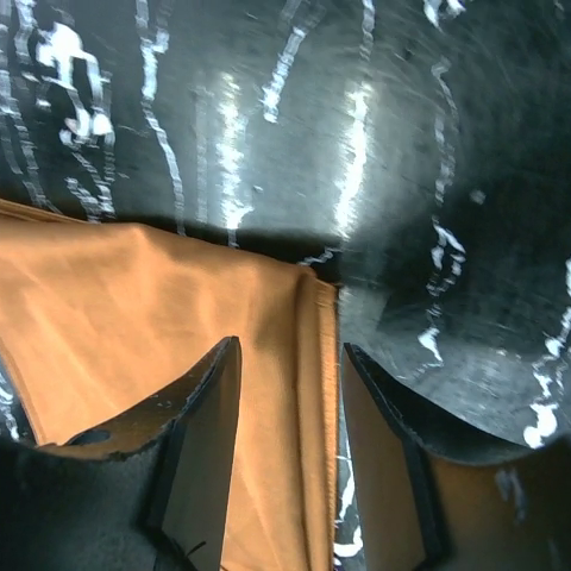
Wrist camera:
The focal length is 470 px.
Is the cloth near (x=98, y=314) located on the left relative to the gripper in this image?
yes
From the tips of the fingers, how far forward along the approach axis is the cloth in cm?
around 5.7 centimetres
